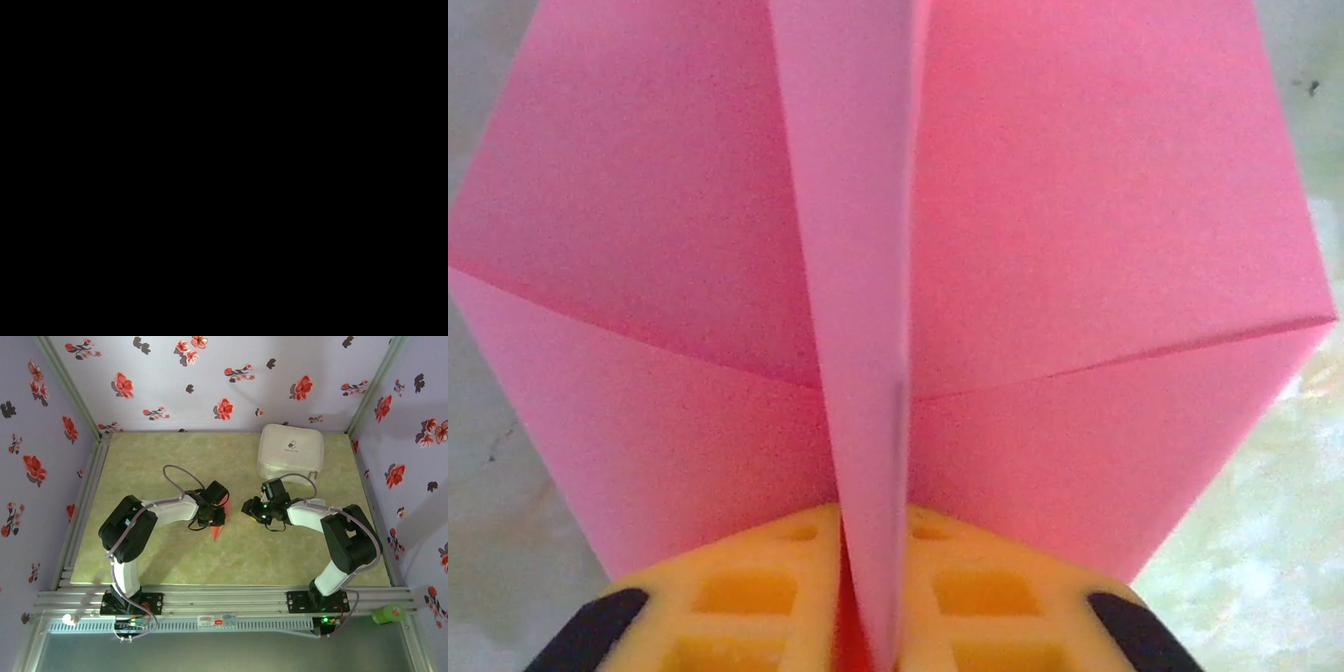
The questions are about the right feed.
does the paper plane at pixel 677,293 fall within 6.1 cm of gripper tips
Yes.
